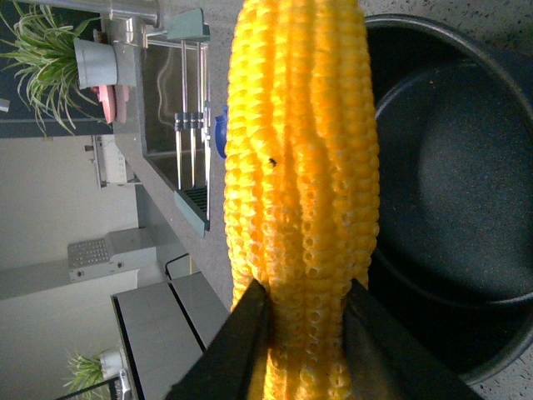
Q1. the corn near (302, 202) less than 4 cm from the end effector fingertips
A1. yep

